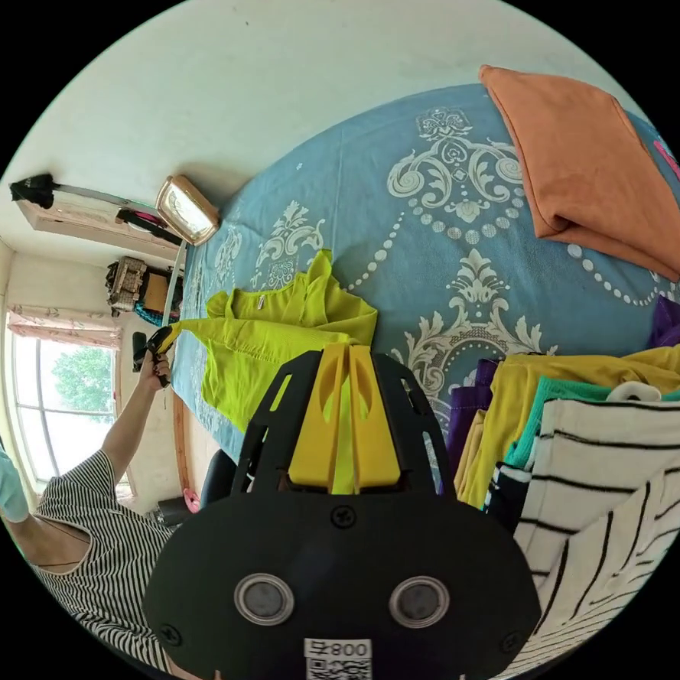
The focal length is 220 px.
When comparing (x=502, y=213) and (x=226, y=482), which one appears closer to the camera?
(x=502, y=213)

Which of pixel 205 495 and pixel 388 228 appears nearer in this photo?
pixel 388 228

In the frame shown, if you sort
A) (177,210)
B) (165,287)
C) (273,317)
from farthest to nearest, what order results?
(165,287), (177,210), (273,317)

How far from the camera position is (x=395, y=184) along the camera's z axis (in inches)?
17.17

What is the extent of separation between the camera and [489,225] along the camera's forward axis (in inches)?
11.92

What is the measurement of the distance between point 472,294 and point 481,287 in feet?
0.07

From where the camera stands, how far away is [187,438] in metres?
3.80

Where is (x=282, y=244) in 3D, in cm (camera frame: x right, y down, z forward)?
(-19.3, -32.2, 68.1)

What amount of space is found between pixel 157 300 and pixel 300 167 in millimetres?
3419

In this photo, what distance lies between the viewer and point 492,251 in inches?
11.81

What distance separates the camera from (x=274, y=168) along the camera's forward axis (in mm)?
840

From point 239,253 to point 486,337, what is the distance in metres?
1.00

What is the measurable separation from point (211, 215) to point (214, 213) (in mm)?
25

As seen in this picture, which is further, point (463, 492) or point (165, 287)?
point (165, 287)

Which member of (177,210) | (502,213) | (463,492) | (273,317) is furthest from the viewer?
(177,210)

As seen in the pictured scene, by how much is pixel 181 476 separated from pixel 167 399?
2007mm

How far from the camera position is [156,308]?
2712 mm

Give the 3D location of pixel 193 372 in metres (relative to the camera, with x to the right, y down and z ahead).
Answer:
(-0.887, 0.184, 1.124)

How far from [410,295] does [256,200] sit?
941mm

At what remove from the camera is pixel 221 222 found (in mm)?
1176

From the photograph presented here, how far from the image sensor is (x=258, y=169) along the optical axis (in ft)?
3.03

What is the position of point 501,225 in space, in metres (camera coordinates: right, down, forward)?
(0.283, -0.209, 0.290)

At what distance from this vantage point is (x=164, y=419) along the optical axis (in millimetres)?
3578
